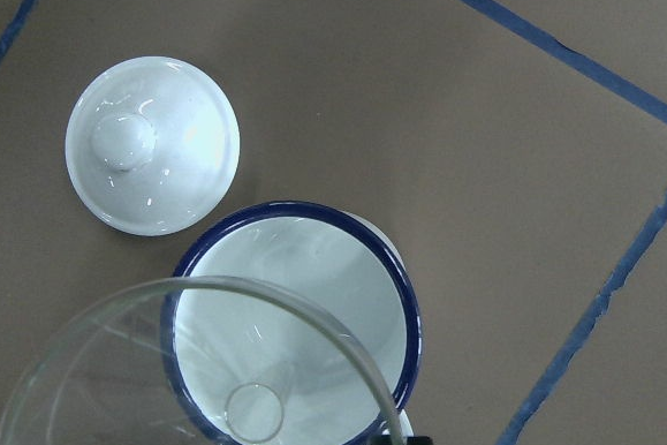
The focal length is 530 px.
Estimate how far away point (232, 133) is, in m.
0.32
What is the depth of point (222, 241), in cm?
22.7
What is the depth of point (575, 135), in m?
0.31
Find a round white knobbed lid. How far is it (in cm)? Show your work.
Pixel: (151, 133)
Edges: (152, 57), (152, 234)
Apparent size = 234 - 57 = 177 px
Real size ≈ 10.7 cm
Distance = focal length × real size / apparent size = 530 × 10.7 / 177 = 32.0 cm
